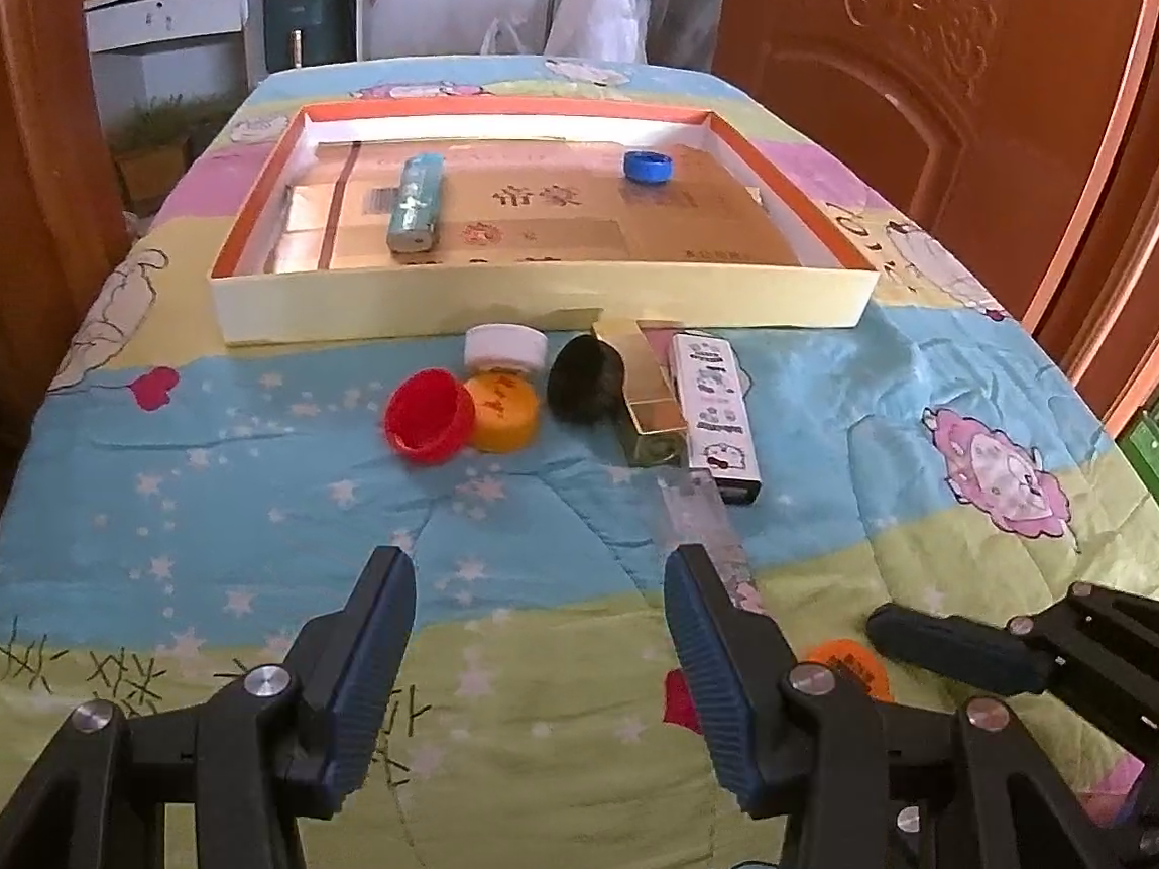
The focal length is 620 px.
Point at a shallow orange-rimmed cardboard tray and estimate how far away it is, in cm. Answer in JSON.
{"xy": [547, 238], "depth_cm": 30.9}
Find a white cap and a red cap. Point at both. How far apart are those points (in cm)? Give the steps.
White cap: pixel (512, 347), depth ≈ 21.6 cm
Red cap: pixel (429, 416), depth ≈ 20.5 cm
Gap in the image plane ≈ 3.6 cm
Depth gap = 21.6 - 20.5 = 1.1 cm
Distance = √(gap in the image plane² + depth gap²) = √(3.6² + 1.1²) = 3.8 cm
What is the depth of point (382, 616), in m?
0.097
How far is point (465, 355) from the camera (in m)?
0.221
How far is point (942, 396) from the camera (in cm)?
25.4
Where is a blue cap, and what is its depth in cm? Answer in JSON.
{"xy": [642, 166], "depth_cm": 35.2}
